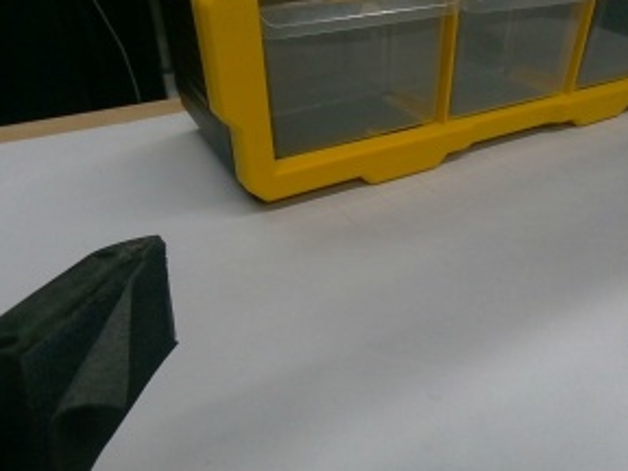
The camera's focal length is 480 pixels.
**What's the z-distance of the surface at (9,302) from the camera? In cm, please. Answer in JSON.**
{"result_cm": 21.7}

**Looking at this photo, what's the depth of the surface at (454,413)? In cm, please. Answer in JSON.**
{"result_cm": 15.8}

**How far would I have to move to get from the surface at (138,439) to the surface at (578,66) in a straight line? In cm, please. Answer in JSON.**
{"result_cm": 36.3}

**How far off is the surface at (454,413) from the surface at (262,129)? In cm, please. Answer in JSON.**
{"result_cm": 15.9}

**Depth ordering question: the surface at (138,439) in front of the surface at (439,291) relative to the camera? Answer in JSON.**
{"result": true}

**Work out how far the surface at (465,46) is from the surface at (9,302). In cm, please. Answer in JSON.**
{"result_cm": 27.7}

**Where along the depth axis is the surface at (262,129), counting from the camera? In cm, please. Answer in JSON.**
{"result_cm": 24.2}

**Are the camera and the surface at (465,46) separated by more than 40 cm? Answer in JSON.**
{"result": false}

